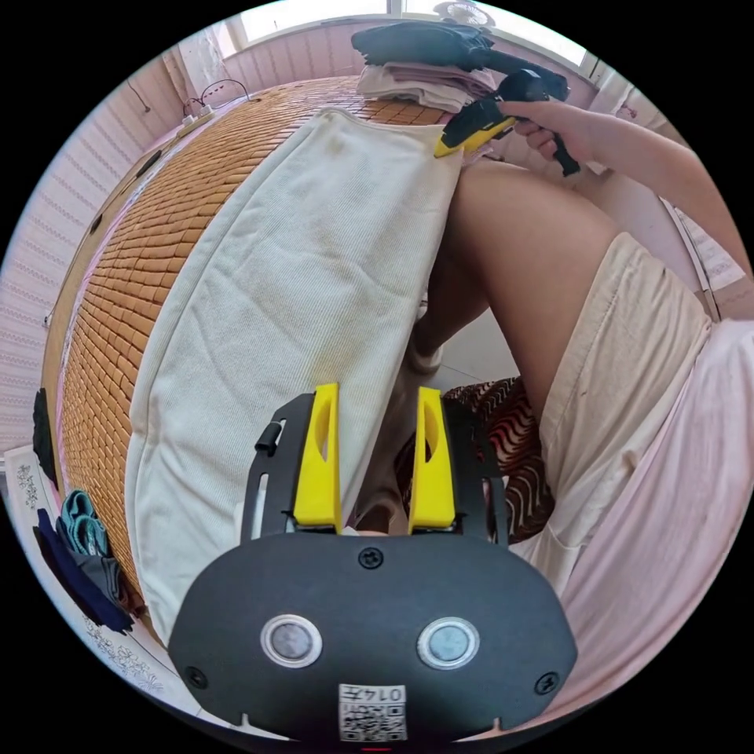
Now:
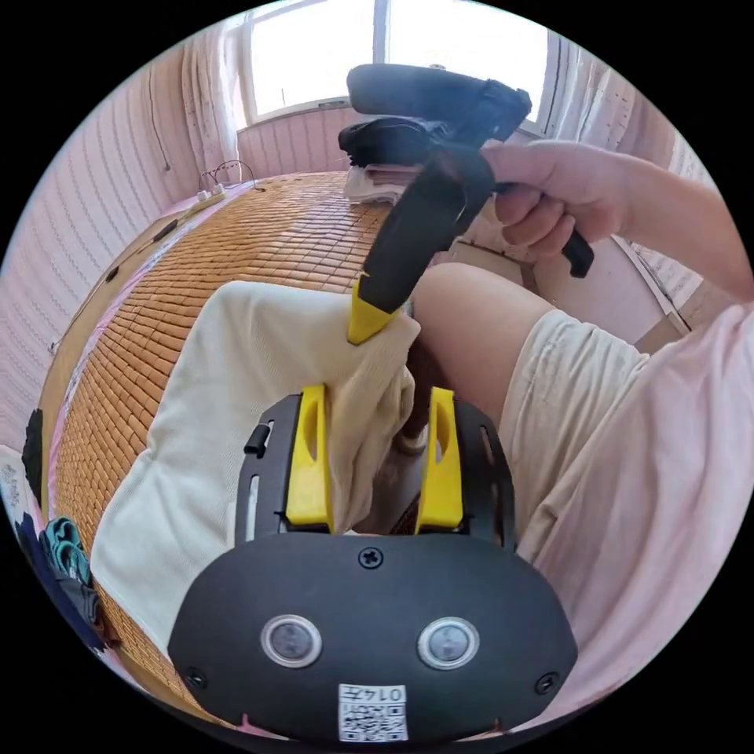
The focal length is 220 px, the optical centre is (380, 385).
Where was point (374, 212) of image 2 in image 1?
[395, 107]
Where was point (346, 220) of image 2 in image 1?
[361, 113]
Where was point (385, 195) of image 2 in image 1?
[408, 91]
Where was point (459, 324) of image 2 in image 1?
[517, 221]
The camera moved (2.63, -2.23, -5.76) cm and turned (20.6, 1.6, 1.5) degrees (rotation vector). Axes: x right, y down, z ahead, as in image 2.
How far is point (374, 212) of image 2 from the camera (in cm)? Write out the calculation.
Same point in image 1: (395, 107)
Lens distortion: too large to triangulate
Depth by eye: about 52.1 cm
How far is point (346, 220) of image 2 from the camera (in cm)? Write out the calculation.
Same point in image 1: (361, 113)
Lens distortion: too large to triangulate
Depth by eye: about 49.9 cm
